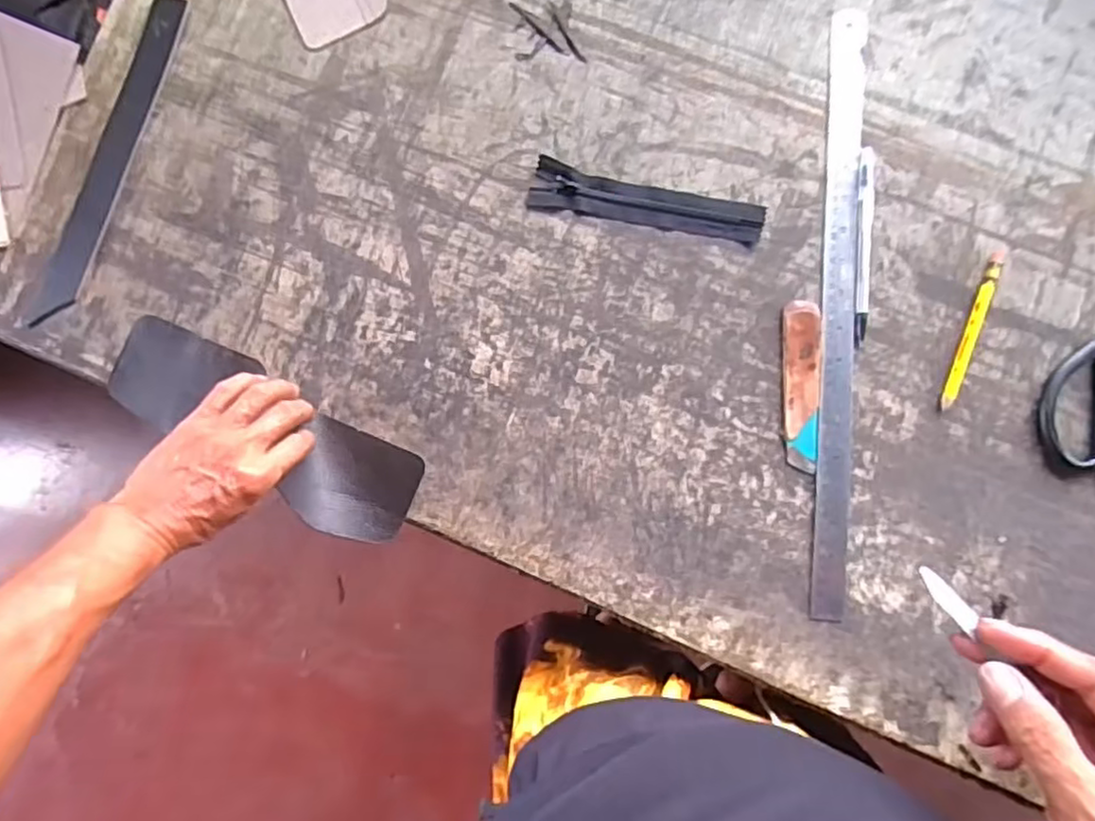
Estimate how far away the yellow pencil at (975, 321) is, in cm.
51.2
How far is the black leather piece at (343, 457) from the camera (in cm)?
55.0
